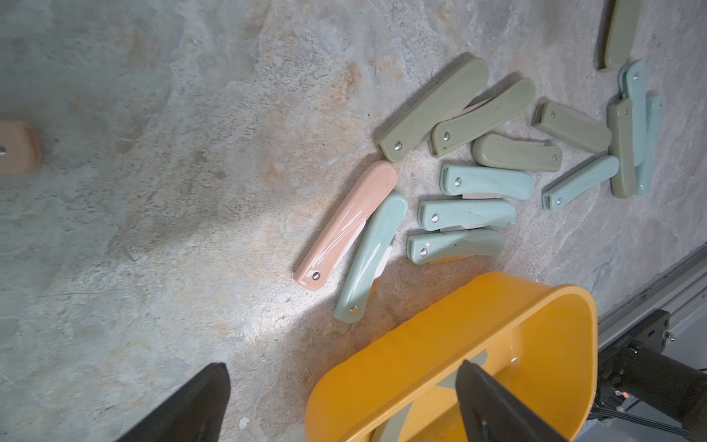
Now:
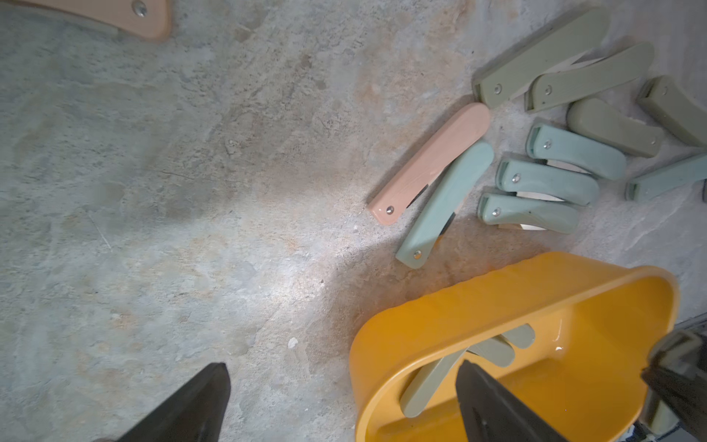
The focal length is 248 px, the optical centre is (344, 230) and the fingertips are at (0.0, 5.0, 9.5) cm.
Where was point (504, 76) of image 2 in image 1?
[402, 133]
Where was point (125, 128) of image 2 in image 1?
[7, 261]
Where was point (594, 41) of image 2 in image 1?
[480, 85]
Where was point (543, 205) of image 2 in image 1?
[467, 235]
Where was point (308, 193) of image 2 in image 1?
[229, 277]
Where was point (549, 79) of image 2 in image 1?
[445, 126]
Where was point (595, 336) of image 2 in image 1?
[541, 343]
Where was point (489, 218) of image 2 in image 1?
[418, 259]
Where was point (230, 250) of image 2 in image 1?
[155, 352]
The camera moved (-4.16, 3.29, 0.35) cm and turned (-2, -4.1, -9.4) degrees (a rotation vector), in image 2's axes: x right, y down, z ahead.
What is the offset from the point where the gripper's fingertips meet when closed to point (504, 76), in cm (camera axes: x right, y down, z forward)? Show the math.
Match in image 1: (402, 133)
Lens distortion: small
Without the rotation = (402, 133) rotated by (2, 4.1, 9.4) degrees = (438, 133)
Parallax in x = 438 - 504 = -66 px
Pixels from centre = 438 - 344 = 94 px
Depth = (focal length * move right - pixels from centre * move ahead) / parallax = (248 * (-4.16) - 94 * 0.35) / (-66) = (-1031.68 - 32.9) / (-66) = -1064.58 / (-66) = 16.1 cm
Right of the camera ≈ 10.4 cm
Down from the camera ≈ -9.4 cm
From the fingertips = (right, down, depth) - fingertips = (10.4, -9.4, 16.1) - (0.0, 5.0, 9.5) = (10.4, -14.4, 6.6) cm
Between the fingers? no
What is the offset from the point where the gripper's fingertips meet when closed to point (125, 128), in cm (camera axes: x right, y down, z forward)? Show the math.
Match in image 1: (7, 261)
Lens distortion: small, but non-square pixels can throw off triangulation
Depth ≈ 12.8 cm
Right of the camera ≈ -11.3 cm
Down from the camera ≈ -5.0 cm
From the fingertips = (right, down, depth) - fingertips = (-11.3, -5.0, 12.8) - (0.0, 5.0, 9.5) = (-11.3, -10.0, 3.3) cm
Between the fingers? no
